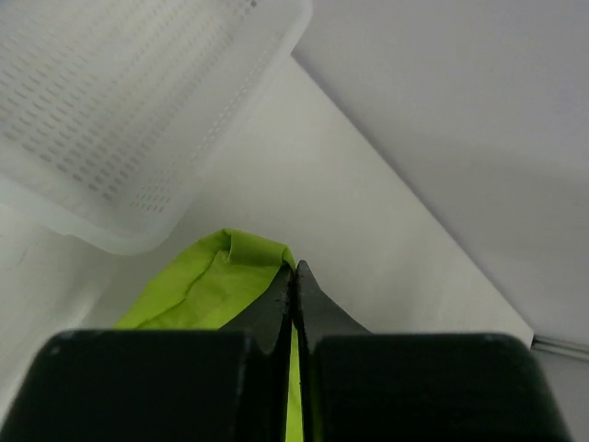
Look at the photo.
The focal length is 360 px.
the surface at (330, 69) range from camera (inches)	20
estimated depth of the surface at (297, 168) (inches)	20
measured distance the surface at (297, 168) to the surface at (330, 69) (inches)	6
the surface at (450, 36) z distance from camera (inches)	15
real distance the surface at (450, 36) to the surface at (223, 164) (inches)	12
